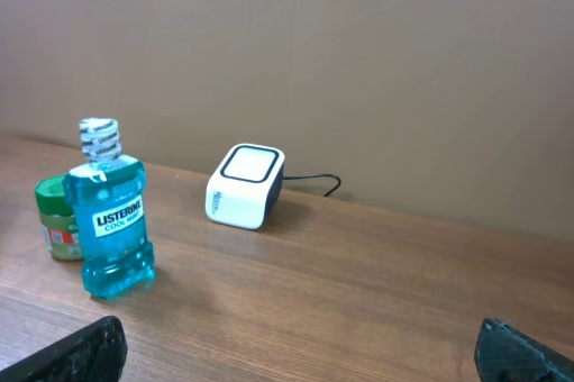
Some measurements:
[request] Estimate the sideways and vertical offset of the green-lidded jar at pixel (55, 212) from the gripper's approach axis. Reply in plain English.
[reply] To center the green-lidded jar at pixel (55, 212) on the tool axis, the gripper moves 0.263m to the left and 0.100m down.
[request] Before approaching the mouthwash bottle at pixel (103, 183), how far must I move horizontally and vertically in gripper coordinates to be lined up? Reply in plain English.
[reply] The alignment correction needed for the mouthwash bottle at pixel (103, 183) in the gripper's own frame is 0.177m to the left and 0.049m down.
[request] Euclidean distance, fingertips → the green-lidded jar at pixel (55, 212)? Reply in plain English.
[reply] The green-lidded jar at pixel (55, 212) is located 0.390m from the end effector's fingertips.
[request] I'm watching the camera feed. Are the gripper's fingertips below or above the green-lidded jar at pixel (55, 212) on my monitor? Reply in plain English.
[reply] In the frame, the gripper's fingertips are below the green-lidded jar at pixel (55, 212).
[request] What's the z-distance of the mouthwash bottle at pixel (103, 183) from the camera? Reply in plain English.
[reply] From where the picture was taken, the mouthwash bottle at pixel (103, 183) is about 0.323m away.
